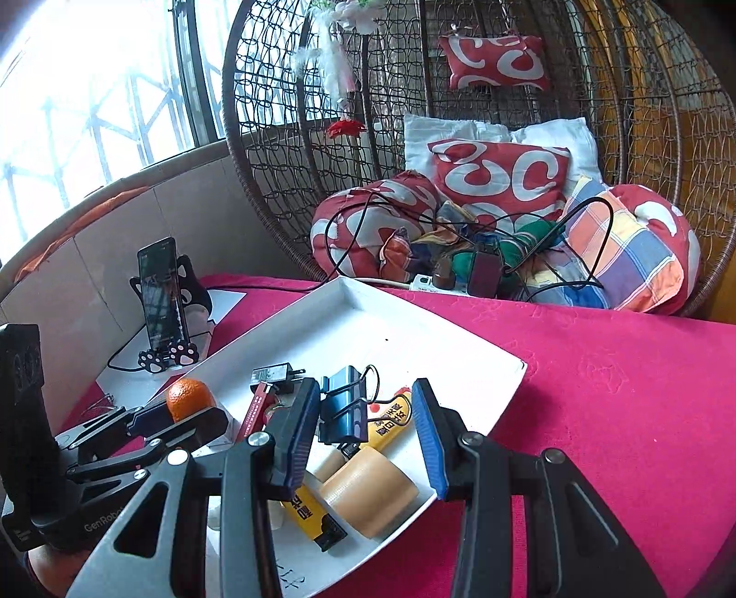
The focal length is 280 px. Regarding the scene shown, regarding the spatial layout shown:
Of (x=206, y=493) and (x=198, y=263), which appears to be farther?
(x=198, y=263)

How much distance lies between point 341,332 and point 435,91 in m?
0.796

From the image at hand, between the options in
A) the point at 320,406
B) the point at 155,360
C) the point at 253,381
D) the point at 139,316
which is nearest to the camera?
the point at 320,406

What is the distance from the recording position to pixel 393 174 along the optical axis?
70.3 cm

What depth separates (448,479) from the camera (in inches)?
2.56

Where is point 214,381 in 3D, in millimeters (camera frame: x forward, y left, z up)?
(279, 169, -78)

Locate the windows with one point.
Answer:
(92, 115)

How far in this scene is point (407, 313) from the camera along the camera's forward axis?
289 millimetres

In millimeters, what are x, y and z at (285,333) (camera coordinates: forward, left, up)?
(326, 94, -26)

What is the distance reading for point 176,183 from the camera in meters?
0.445

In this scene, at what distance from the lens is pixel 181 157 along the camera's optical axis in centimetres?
45.5

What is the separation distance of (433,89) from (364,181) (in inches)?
15.71

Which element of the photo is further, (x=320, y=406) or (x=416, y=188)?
(x=416, y=188)

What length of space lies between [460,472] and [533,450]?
0.537 feet

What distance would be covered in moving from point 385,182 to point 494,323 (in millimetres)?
393

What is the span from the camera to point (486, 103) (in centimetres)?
63.3

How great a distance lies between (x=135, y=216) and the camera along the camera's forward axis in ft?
1.238

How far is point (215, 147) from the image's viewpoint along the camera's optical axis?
52.3 centimetres
